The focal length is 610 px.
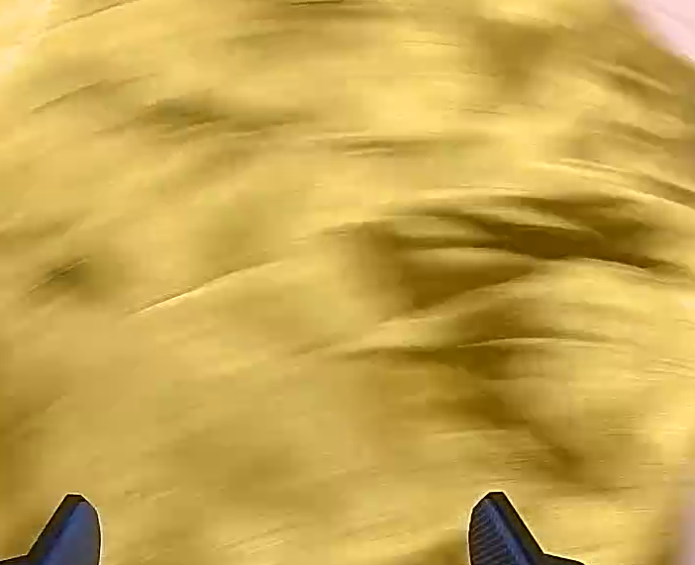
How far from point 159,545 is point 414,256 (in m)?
0.096

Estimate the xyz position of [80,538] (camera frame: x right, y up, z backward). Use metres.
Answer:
(-0.045, -0.044, -0.090)

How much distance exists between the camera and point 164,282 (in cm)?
15.3

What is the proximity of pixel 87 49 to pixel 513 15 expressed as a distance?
15.5cm

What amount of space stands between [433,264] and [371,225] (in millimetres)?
19

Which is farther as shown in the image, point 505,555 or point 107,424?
point 107,424

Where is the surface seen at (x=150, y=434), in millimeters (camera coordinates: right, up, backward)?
(-46, -36, -135)

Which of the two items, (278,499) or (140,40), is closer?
(278,499)

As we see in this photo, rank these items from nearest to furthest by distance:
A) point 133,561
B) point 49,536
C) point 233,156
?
point 49,536 → point 133,561 → point 233,156

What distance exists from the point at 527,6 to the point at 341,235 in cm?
12.5

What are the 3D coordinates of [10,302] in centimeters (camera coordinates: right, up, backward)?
(-9.3, -0.4, -15.0)

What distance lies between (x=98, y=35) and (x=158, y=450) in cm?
15.5

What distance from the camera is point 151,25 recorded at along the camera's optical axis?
20.1 centimetres

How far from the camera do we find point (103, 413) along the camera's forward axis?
5.41 inches

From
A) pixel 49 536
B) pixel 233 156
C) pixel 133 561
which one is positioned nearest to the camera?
pixel 49 536

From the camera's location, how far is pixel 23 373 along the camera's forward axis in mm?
141

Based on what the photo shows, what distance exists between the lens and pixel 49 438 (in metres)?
0.134

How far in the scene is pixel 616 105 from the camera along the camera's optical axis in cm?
18.6

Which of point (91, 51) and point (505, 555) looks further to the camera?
point (91, 51)

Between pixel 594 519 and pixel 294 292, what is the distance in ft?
0.308

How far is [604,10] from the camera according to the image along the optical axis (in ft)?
0.684

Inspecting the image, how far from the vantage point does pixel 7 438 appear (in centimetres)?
13.3

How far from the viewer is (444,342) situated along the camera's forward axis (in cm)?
14.9
